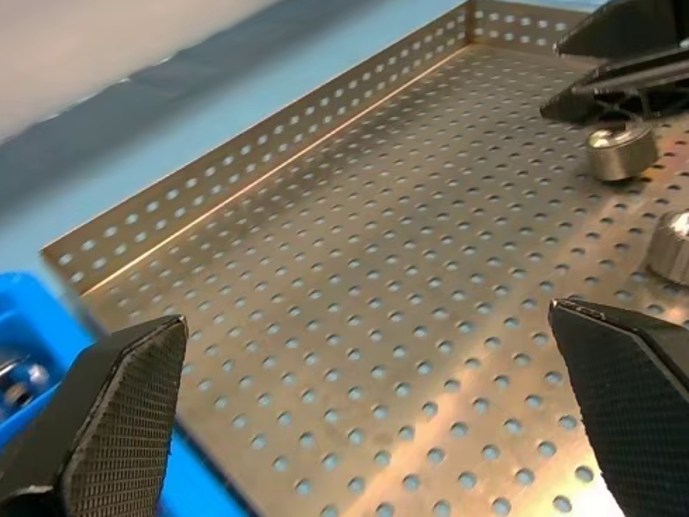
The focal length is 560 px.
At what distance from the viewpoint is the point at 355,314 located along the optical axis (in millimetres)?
284

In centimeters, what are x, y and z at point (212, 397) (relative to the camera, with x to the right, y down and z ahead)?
(-6.2, 6.5, 25.8)

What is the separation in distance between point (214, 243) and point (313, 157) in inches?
4.01

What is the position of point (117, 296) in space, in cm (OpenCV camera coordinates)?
(-13.2, 2.2, 31.8)

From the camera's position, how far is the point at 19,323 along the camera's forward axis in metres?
0.235

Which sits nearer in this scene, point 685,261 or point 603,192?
point 685,261

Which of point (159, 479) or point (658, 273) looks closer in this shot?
point (159, 479)

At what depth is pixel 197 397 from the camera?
0.848 feet

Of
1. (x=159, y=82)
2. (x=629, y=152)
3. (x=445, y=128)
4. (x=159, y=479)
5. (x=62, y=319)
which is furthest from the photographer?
(x=159, y=82)

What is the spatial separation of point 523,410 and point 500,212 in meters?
0.128

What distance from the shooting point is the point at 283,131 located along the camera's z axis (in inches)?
15.01

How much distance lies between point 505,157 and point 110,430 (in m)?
0.331

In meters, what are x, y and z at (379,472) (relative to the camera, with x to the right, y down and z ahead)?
(0.014, 0.085, 0.222)

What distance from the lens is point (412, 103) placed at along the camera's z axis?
16.85 inches

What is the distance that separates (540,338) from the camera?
0.258 m

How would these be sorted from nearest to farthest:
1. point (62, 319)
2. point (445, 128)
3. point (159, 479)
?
point (159, 479)
point (62, 319)
point (445, 128)

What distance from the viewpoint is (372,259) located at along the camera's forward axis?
12.23 inches

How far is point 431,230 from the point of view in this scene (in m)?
0.320

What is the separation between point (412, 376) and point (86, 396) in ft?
0.642

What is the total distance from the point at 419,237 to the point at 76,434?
10.51 inches

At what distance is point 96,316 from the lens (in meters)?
0.299

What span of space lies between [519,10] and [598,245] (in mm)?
246

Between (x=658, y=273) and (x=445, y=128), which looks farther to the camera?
(x=445, y=128)
